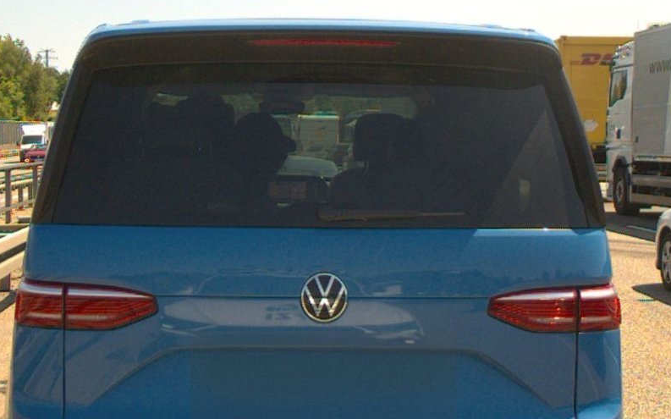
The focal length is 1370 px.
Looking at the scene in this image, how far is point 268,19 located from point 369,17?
1.06ft

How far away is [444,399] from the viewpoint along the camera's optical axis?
383 centimetres

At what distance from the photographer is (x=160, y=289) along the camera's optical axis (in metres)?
3.75

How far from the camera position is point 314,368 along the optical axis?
12.7 ft

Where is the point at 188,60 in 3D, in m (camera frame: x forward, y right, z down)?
(3.83, -0.42, -0.40)

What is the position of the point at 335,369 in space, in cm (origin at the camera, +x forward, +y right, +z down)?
(390, 0, 43)

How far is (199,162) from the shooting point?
392cm

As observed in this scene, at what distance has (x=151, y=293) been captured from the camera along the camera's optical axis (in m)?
3.75

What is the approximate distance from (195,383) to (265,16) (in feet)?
3.52

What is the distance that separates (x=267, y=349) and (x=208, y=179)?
1.62 ft

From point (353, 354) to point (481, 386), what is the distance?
0.37 metres

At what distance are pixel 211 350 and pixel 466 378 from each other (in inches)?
28.1

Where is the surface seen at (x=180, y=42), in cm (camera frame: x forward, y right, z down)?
(378, -43, -44)

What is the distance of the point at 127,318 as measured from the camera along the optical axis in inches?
148

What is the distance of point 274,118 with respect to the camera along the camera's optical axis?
411 cm

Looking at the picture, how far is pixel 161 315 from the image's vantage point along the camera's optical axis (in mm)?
3688

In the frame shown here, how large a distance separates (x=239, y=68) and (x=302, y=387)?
2.84ft

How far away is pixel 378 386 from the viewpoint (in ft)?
12.4
